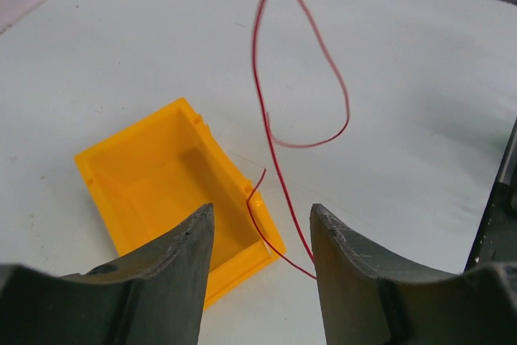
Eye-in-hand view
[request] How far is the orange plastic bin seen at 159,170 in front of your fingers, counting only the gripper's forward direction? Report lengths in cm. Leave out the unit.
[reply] 15.3
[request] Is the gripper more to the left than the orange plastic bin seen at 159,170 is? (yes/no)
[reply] no
